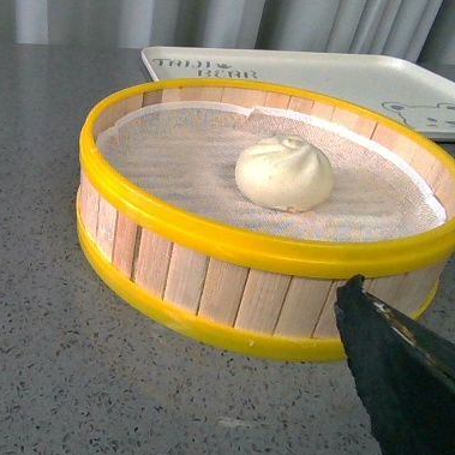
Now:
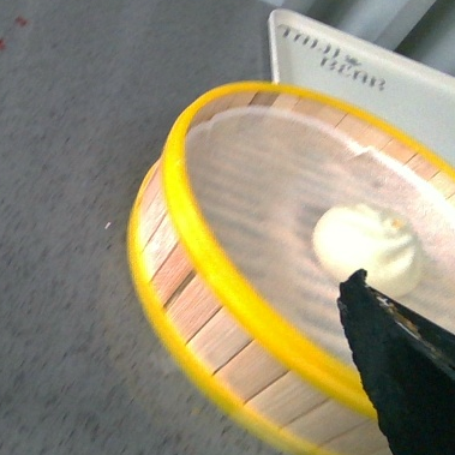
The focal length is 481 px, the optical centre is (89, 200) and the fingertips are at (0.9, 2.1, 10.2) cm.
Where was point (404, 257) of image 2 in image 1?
[310, 162]
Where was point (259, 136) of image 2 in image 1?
[163, 129]
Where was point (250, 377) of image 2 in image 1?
[224, 295]
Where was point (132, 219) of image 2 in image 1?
[79, 227]
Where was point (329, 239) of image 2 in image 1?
[246, 174]
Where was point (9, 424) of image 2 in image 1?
[24, 428]
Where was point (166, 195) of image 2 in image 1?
[91, 179]
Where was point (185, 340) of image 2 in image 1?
[160, 295]
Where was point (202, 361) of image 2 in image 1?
[182, 306]
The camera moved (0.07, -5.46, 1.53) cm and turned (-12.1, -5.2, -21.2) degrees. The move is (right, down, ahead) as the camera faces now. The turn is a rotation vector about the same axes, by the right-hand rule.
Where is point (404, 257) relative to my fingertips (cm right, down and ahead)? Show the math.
Same point in image 1: (310, 162)
Lens distortion: small
Corrected for the turn = (310, 162) rotated by (12.1, 5.2, 21.2) degrees = (388, 153)
Disparity in y = 153 − 257 = -104 px
Pixels from centre = 153 − 200 = -47 px
Depth = (focal length × move down − pixels from centre × move ahead) / disparity = (481 × (-5.46) − (-47) × 1.53) / (-104) = (-2626.26 − (-71.91)) / (-104) = -2554.35 / (-104) = 24.6 cm
Right of the camera ≈ 16.3 cm
Down from the camera ≈ 2.9 cm
Offset = (right, down, depth) − fingertips = (16.3, 2.9, 24.6) − (0.9, 2.1, 10.2) = (15.4, 0.8, 14.4) cm
If I closed now, would that point be between the fingertips? no
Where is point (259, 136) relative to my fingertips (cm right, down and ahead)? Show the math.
Same point in image 1: (163, 129)
Lens distortion: small
Corrected for the turn = (163, 129) rotated by (12.1, 5.2, 21.2) degrees = (254, 63)
Disparity in y = 63 − 136 = -73 px
Pixels from centre = 63 − 200 = -137 px
Depth = (focal length × move down − pixels from centre × move ahead) / disparity = (481 × (-5.46) − (-137) × 1.53) / (-73) = (-2626.26 − (-209.61)) / (-73) = -2416.65 / (-73) = 33.1 cm
Right of the camera = (x − centre x) × depth / focal length = (259 − 89) × 33.1 / 481 = 11.7 cm
Down from the camera = (y − centre y) × depth / focal length = (136 − 200) × 33.1 / 481 = -4.4 cm
Offset = (right, down, depth) − fingertips = (11.7, -4.4, 33.1) − (0.9, 2.1, 10.2) = (10.8, -6.5, 22.9) cm
If I closed now, would that point be between the fingertips? no
